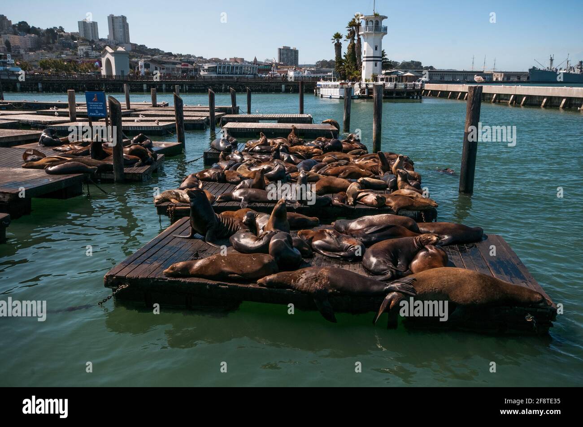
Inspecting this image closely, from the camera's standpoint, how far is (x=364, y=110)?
43594 millimetres

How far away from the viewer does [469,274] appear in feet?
16.8

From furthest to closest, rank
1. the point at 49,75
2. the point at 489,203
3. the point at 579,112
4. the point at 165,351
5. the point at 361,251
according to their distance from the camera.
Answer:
the point at 49,75 > the point at 579,112 > the point at 489,203 > the point at 361,251 > the point at 165,351

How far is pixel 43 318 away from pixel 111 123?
26.3 ft

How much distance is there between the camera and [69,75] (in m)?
72.5

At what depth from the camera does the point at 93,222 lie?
9.60 meters

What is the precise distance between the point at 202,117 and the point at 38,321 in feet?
78.9

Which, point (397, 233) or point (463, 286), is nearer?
point (463, 286)

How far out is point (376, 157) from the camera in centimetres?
1322

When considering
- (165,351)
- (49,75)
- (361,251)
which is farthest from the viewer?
(49,75)

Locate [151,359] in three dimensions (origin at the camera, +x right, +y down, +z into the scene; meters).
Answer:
(-1.52, 1.58, 4.84)

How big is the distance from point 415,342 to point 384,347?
1.22ft

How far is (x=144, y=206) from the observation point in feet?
35.3

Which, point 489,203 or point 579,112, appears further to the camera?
point 579,112

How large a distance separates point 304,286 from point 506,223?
6337 mm

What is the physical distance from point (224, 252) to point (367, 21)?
199 feet

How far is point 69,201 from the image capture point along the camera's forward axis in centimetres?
1122

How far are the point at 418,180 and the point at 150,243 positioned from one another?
674cm

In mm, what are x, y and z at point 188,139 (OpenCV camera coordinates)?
(-5437, -3892, 23391)

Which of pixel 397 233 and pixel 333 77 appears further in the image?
pixel 333 77

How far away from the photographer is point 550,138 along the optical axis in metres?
23.8

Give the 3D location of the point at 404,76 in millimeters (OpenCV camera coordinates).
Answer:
(16018, -19412, 62906)

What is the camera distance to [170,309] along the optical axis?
5.86 m
